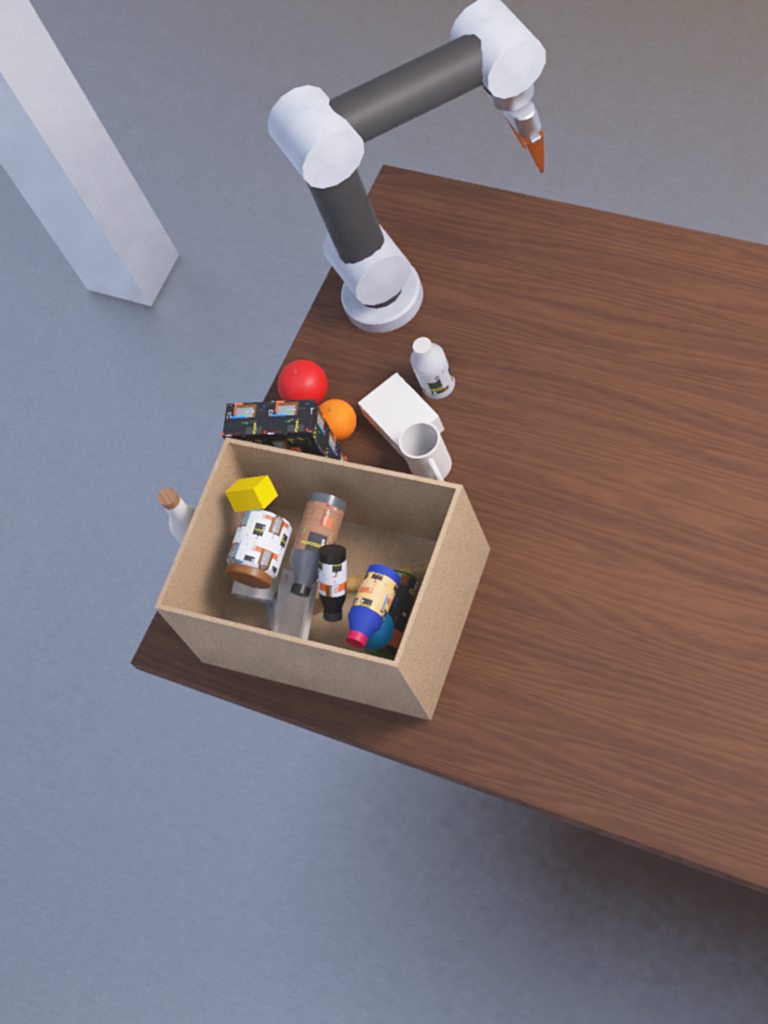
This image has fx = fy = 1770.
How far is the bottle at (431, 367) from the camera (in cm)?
284.3
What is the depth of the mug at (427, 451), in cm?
283.2
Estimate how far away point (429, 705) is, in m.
2.696
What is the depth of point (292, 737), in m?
3.686
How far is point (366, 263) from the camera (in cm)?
292.0
